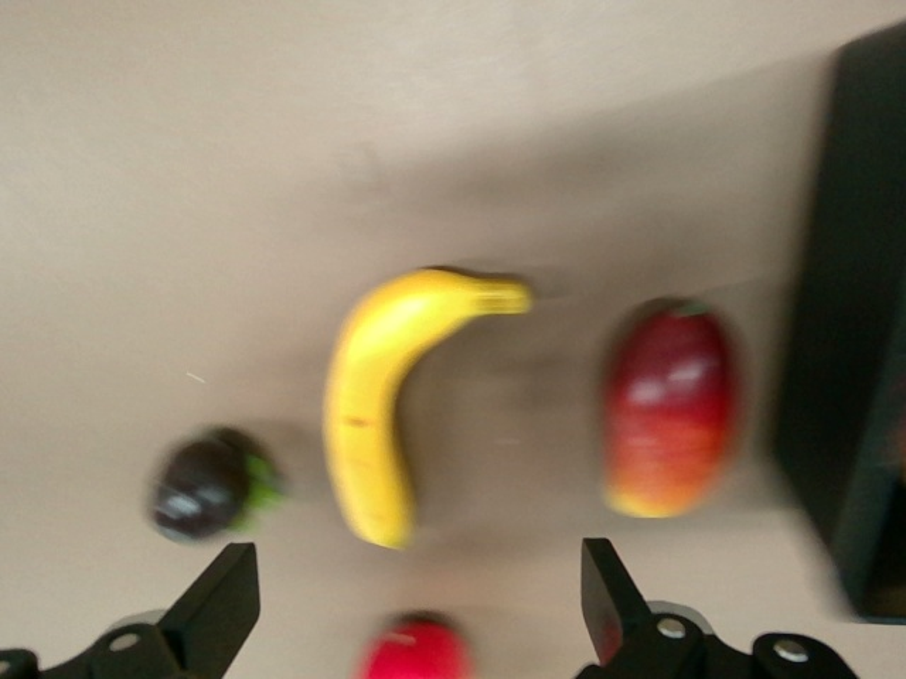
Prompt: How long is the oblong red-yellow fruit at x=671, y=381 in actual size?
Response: Approx. 10.8cm

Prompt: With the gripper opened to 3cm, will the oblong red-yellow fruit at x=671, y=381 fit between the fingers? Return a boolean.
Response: False

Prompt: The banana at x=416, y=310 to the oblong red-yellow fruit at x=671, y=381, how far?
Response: Approx. 12.2cm

